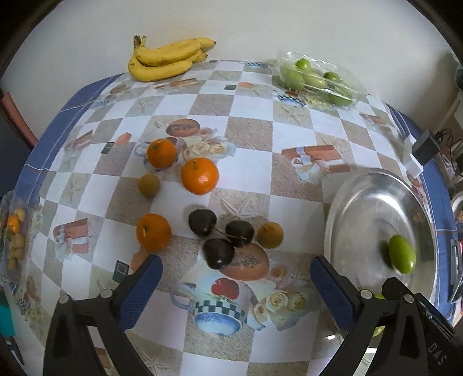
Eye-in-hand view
The large orange at [200, 173] is roughly 3.9 centimeters across.
The picture puts the large orange at [200, 173] at a depth of 17.2 centimeters.
The smaller orange at [161, 151] has a depth from the camera of 18.8 centimeters.
